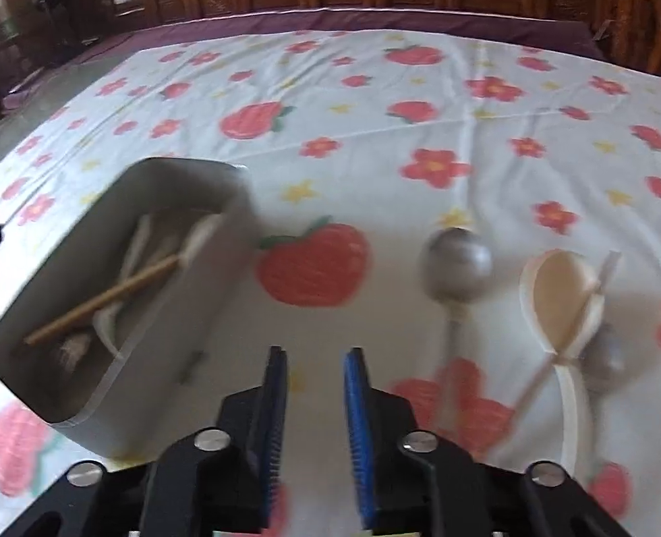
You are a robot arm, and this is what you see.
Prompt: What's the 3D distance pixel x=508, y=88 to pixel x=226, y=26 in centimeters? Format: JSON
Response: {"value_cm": 102.2}

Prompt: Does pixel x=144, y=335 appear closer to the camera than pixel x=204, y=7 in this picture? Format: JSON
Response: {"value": true}

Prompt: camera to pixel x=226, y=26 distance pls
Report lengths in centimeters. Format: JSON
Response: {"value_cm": 110.9}

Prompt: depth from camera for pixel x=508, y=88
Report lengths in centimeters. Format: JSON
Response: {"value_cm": 42.5}

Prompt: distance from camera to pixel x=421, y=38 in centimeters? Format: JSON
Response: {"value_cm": 55.0}

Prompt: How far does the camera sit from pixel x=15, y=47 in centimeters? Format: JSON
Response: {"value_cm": 119.2}

